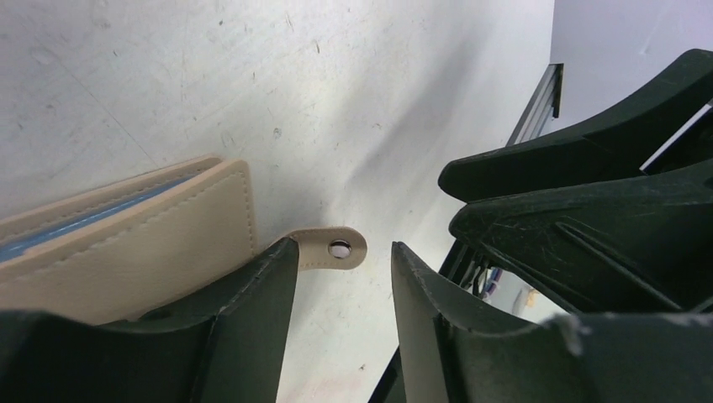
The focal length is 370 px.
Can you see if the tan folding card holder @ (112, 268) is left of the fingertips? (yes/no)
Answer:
yes
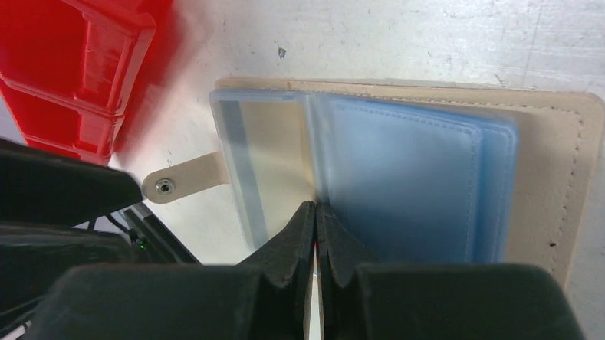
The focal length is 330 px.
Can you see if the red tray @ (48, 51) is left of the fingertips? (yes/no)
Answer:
yes
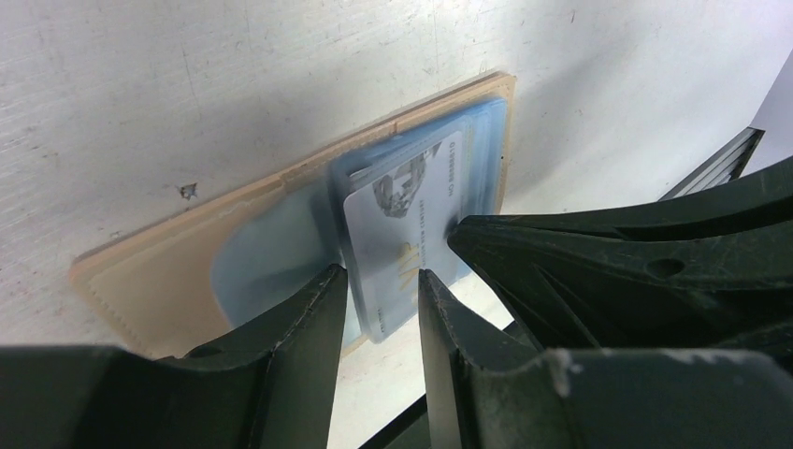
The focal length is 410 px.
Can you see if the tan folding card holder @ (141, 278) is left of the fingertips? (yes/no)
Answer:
yes
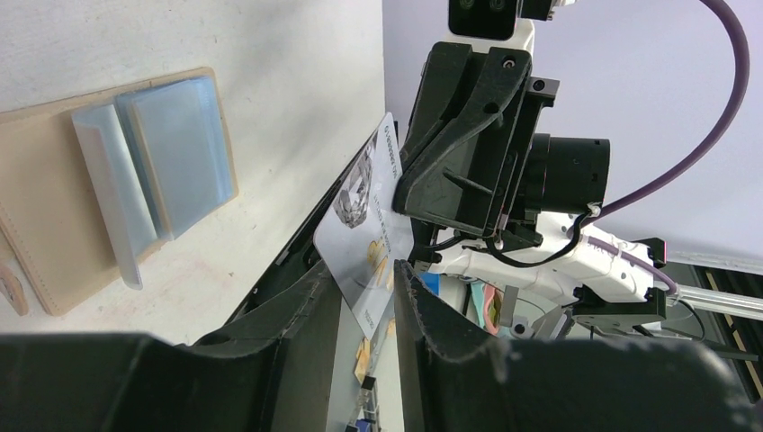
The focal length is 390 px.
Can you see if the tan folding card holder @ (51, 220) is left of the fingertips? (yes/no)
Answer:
yes
